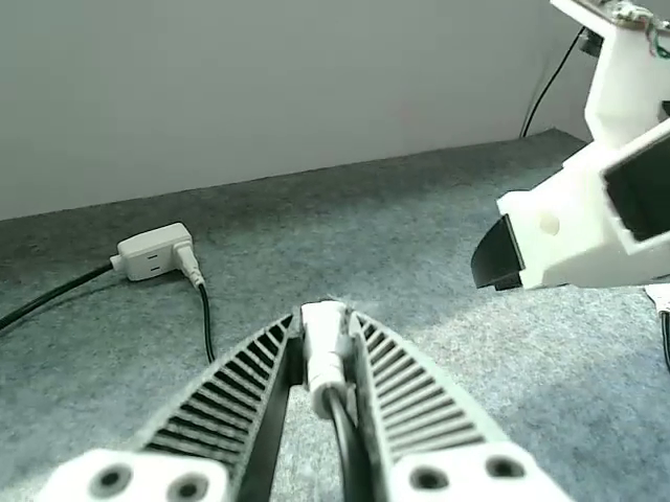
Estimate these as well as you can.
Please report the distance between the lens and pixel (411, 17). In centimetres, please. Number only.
51.0

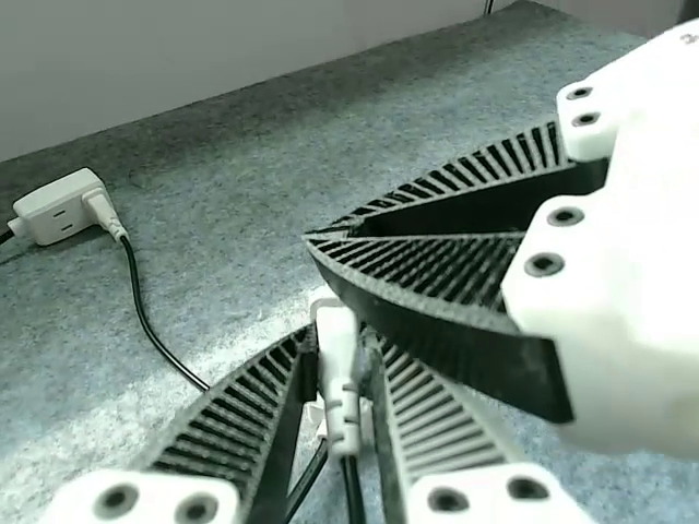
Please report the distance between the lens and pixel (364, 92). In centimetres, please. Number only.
49.7

